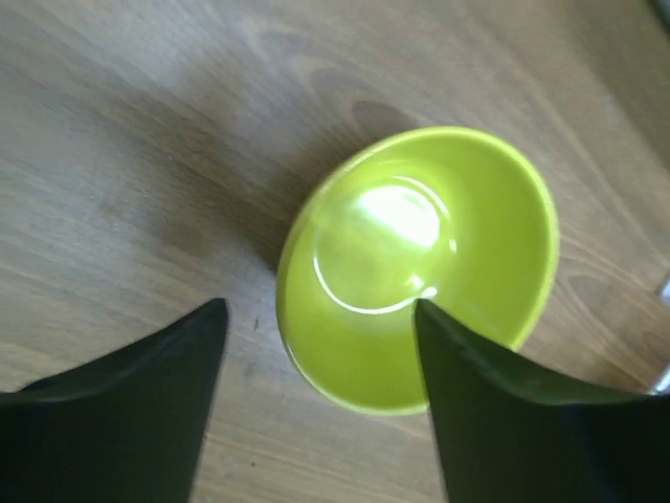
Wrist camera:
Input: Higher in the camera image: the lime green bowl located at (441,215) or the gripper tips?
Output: In the camera image, the lime green bowl located at (441,215) appears higher than the gripper tips.
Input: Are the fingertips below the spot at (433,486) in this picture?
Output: No.
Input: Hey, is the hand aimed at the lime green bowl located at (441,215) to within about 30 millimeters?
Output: No
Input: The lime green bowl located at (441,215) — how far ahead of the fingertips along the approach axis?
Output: 0.052 meters or so.
